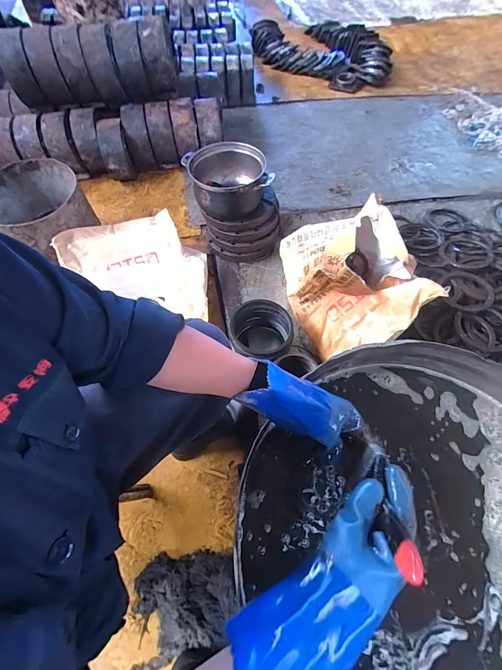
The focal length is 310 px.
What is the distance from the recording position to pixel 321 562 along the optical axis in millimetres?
295

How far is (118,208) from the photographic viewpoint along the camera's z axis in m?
1.206

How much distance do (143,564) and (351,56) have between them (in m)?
2.167

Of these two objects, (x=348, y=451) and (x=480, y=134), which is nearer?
(x=348, y=451)

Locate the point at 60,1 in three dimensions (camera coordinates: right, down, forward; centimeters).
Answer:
(-76.0, -133.1, 124.4)

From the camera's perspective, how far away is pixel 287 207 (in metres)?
1.150

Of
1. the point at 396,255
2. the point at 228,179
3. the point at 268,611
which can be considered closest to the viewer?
the point at 268,611

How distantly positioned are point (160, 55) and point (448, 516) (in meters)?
1.513

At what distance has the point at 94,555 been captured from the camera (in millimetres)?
334

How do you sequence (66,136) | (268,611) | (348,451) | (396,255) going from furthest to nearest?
(66,136) > (396,255) > (348,451) > (268,611)

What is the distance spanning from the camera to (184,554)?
698 millimetres

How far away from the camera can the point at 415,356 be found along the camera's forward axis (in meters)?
0.530

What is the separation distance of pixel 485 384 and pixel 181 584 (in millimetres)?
711

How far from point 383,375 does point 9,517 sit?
0.532m

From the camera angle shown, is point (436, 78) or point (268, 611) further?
point (436, 78)

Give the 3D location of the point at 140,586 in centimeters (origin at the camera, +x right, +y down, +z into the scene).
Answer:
(-23.6, 53.7, 66.3)

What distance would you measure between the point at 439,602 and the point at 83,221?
1.137 metres

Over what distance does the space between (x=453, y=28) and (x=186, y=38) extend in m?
1.312

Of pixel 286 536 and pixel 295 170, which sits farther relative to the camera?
pixel 295 170

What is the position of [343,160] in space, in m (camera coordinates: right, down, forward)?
(0.370, -0.695, 1.239)

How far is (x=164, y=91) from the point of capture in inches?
45.41

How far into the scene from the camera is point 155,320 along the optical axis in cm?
37.0

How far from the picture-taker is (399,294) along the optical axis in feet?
2.456
